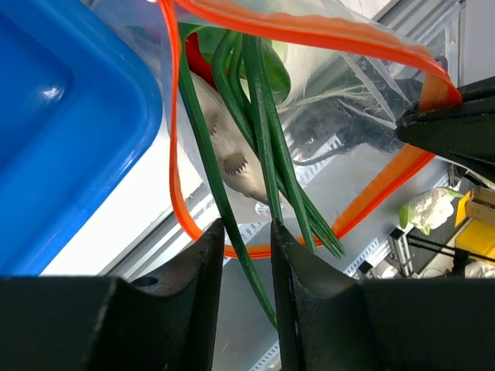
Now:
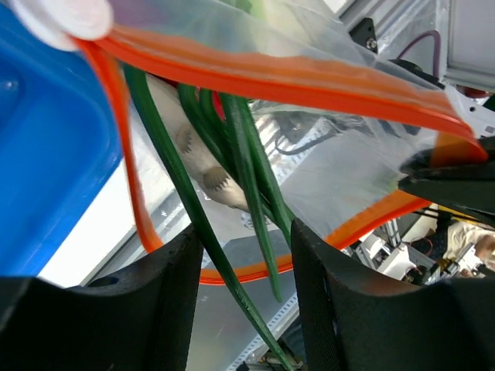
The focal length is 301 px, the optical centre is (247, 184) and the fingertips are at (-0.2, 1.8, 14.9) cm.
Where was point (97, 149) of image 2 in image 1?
[135, 124]
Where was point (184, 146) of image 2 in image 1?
[210, 129]
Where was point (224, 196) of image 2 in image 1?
[242, 182]
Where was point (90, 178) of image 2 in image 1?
[127, 151]
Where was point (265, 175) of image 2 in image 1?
[280, 146]
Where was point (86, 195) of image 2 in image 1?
[122, 166]
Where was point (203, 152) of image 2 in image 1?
[225, 138]
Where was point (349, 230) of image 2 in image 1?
[355, 211]
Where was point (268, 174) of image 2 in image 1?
[283, 146]
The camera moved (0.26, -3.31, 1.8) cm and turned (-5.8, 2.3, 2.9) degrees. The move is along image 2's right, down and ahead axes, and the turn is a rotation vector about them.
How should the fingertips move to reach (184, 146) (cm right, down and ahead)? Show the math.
Same point in image 1: (210, 129)
Lens distortion: small
With the camera's turn undone = (210, 129) rotated by (5.8, -2.3, -2.9) degrees = (193, 99)
Parallax in y = 99 - 146 = -47 px
Pixels from centre = 99 - 184 = -85 px
Depth = (focal length · move down - pixels from centre · move ahead) / parallax = (301 · (-3.31) - (-85) · 1.8) / (-47) = (-996.31 - (-153)) / (-47) = -843.31 / (-47) = 17.9 cm
Right of the camera = (x - centre x) · depth / focal length = (184 - 247) · 17.9 / 301 = -3.7 cm
Down from the camera = (y - centre y) · depth / focal length = (146 - 184) · 17.9 / 301 = -2.3 cm
From the fingertips = (right, down, depth) - fingertips = (-3.7, -2.3, 17.9) - (-0.2, 1.8, 14.9) = (-3.5, -4.1, 3.0) cm
Would closing now pinch that exact spot? no
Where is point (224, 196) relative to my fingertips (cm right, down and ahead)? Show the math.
Same point in image 1: (242, 182)
Lens distortion: small
With the camera's turn undone = (242, 182) rotated by (5.8, -2.3, -2.9) degrees = (229, 152)
Parallax in y = 152 - 196 = -44 px
Pixels from centre = 152 - 184 = -32 px
Depth = (focal length · move down - pixels from centre · move ahead) / parallax = (301 · (-3.31) - (-32) · 1.8) / (-44) = (-996.31 - (-57.6)) / (-44) = -938.71 / (-44) = 21.3 cm
Right of the camera = (x - centre x) · depth / focal length = (224 - 247) · 21.3 / 301 = -1.6 cm
Down from the camera = (y - centre y) · depth / focal length = (196 - 184) · 21.3 / 301 = 0.8 cm
From the fingertips = (right, down, depth) - fingertips = (-1.6, 0.8, 21.3) - (-0.2, 1.8, 14.9) = (-1.4, -1.0, 6.4) cm
Would closing now pinch that exact spot? no
